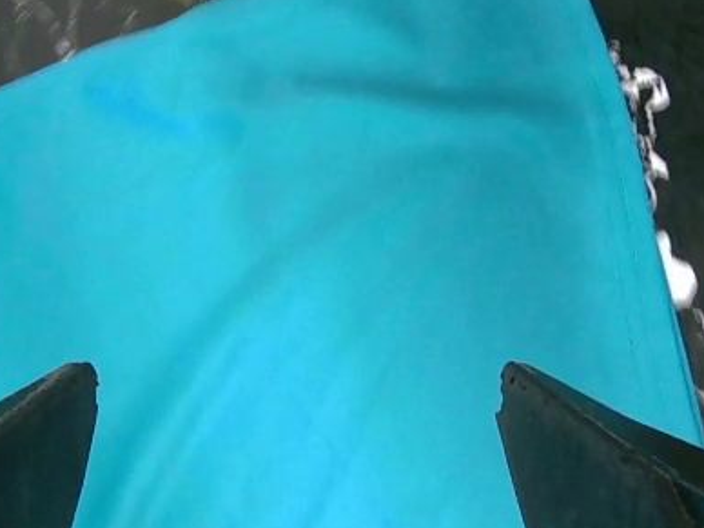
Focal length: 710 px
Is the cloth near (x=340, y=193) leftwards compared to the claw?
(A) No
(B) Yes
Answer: (A) No
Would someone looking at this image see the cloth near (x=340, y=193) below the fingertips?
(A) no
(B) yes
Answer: (A) no
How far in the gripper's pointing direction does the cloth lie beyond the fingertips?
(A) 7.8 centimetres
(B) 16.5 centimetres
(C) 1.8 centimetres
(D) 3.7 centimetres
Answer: (B) 16.5 centimetres
